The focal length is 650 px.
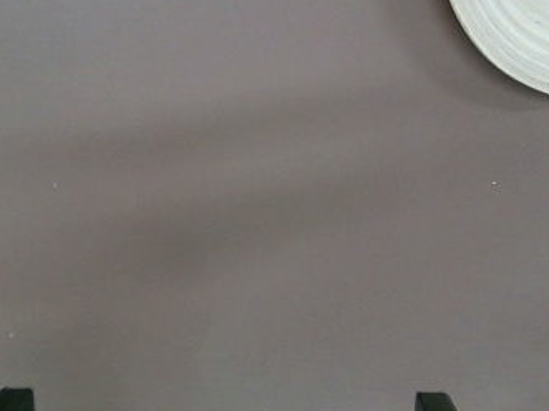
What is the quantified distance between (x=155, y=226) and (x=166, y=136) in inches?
3.23

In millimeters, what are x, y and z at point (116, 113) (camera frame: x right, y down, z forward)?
(-130, -76, 524)

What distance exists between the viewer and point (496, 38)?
0.52m

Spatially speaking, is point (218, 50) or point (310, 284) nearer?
point (218, 50)

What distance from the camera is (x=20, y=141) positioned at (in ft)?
1.71

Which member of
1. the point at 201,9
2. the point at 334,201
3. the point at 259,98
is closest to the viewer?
the point at 201,9

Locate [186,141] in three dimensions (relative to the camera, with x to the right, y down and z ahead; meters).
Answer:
(-0.074, -0.054, 0.541)

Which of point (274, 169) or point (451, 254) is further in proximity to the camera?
point (451, 254)

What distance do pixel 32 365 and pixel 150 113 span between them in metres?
0.27

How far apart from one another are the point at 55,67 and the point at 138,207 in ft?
0.45

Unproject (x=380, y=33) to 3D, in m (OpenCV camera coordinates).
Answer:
(0.089, -0.144, 0.531)

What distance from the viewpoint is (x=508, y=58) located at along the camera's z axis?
531 millimetres

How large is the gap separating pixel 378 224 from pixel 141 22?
0.28 metres

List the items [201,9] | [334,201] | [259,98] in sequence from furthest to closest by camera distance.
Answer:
[334,201] > [259,98] > [201,9]

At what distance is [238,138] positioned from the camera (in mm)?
546

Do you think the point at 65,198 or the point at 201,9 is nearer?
the point at 201,9

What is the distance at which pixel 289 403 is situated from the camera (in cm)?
65.5

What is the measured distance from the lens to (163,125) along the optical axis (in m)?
0.53

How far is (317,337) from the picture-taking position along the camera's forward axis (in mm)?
632

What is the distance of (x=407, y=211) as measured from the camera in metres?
0.59

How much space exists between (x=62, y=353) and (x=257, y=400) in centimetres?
19.4

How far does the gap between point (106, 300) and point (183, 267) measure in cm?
7.6

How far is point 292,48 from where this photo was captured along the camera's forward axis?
0.53 metres
